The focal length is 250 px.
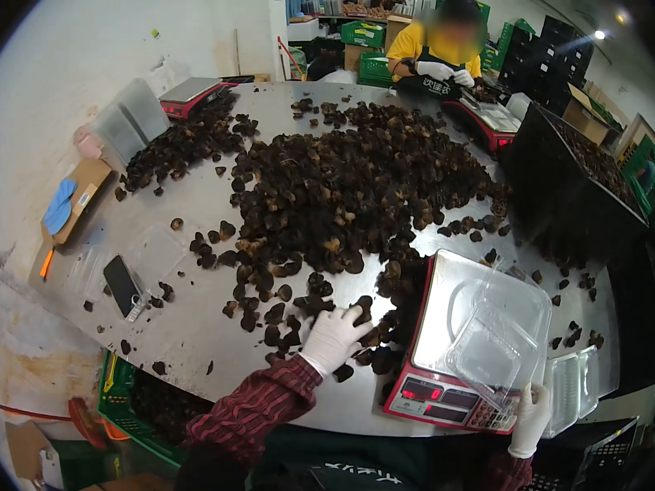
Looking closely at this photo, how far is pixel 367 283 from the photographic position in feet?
1.71

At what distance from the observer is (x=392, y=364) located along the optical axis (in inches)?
16.86

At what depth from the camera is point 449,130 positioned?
32.85 inches

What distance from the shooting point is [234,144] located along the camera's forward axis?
74.6 cm

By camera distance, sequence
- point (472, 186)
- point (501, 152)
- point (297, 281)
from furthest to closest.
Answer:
point (501, 152)
point (472, 186)
point (297, 281)

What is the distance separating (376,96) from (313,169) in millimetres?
654

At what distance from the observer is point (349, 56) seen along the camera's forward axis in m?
2.23

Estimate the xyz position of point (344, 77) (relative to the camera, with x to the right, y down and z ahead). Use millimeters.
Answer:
(181, -1757, 2192)

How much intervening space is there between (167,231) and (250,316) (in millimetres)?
359

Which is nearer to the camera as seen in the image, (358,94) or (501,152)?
(501,152)

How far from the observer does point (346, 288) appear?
51.4 cm

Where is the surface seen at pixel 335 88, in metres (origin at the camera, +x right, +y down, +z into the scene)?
(0.038, -0.726, 0.993)

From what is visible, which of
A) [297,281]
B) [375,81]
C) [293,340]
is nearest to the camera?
[293,340]

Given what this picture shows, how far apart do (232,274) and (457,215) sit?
23.40 inches

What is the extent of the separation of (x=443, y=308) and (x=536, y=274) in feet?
1.30

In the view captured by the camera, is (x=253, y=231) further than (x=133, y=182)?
No

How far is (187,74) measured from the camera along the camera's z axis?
1.51m

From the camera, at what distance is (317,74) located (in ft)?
8.29

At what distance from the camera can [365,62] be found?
1982 millimetres

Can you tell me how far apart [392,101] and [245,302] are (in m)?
1.18

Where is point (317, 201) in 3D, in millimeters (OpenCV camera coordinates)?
(-22, -99, 555)

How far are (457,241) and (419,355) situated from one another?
0.35 meters

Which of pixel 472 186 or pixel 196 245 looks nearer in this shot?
pixel 196 245
